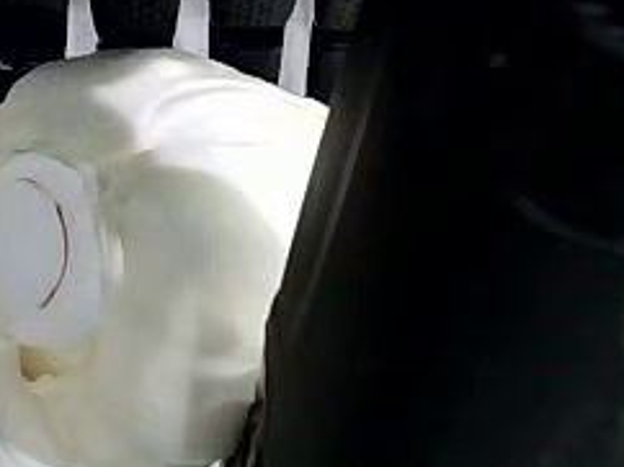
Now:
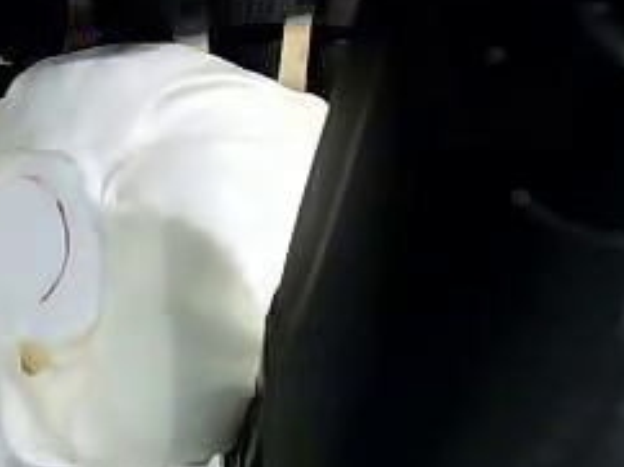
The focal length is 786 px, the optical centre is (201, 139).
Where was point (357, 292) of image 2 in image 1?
on the gripper
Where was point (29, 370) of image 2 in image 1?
moved
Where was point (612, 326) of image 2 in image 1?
on the gripper
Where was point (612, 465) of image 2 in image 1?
on the gripper
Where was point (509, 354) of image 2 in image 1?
on the gripper
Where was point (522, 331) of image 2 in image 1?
on the gripper
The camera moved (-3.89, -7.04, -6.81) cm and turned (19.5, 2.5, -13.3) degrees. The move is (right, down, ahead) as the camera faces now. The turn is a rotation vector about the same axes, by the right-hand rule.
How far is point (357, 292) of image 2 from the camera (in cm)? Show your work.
In image 1: it moves with the camera, so can't triangulate
Depth by eye ≈ 5.8 cm
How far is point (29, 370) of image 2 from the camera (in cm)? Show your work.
In image 1: it moved, so can't triangulate
Depth by eye ≈ 11.3 cm
